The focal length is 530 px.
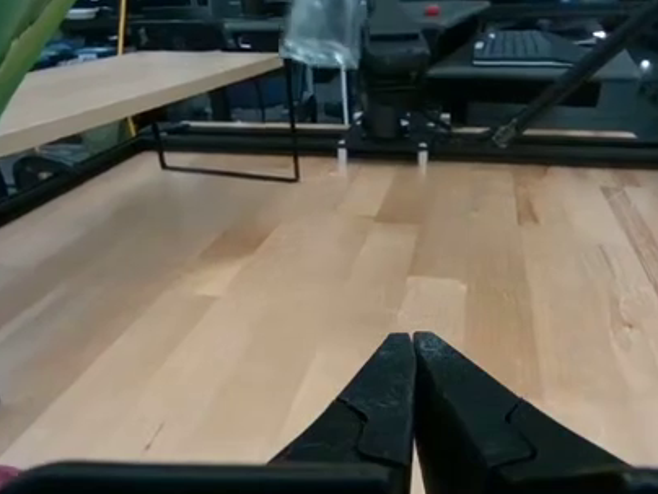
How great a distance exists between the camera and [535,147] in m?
0.670

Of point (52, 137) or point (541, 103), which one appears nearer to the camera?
point (52, 137)

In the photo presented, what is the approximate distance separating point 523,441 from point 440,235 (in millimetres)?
446

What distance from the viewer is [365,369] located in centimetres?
8.4

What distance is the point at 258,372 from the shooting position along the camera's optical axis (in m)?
0.331

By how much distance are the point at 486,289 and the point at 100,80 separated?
14.47 inches

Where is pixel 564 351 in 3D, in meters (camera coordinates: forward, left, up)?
(0.333, -0.153, -0.068)

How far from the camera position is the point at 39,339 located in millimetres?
375

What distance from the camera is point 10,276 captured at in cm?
46.2

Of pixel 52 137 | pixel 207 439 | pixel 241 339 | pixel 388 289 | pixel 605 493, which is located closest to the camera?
pixel 605 493

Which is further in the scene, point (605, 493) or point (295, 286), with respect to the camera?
point (295, 286)

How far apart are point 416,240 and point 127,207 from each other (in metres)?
0.325

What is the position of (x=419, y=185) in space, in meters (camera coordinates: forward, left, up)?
(0.619, -0.107, 0.072)

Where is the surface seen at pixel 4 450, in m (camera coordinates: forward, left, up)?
(0.284, 0.175, -0.110)

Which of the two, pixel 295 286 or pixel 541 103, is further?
pixel 541 103

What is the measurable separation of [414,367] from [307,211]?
487 millimetres

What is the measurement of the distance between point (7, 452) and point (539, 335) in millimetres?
327

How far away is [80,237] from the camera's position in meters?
0.531

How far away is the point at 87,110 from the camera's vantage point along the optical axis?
357mm

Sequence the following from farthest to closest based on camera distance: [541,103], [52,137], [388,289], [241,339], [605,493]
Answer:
[541,103] > [388,289] > [241,339] > [52,137] > [605,493]

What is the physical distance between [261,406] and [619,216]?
1.354 ft

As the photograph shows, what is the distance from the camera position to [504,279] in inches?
16.41

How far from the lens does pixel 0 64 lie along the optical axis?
10.2cm
